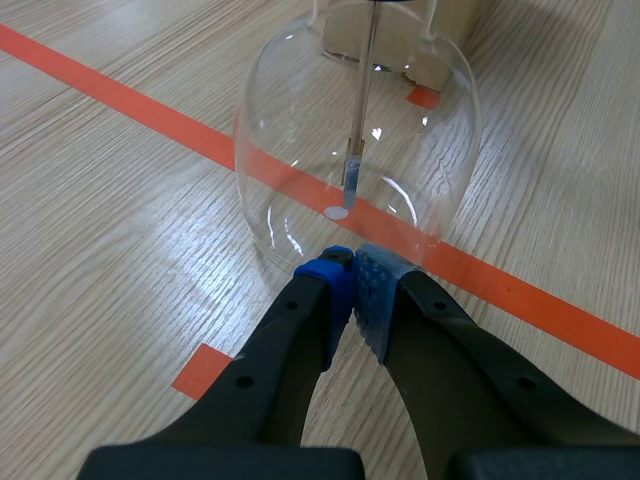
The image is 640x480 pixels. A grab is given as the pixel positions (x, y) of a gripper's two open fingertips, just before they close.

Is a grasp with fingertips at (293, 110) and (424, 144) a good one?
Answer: Yes

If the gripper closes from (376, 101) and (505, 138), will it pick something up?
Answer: No

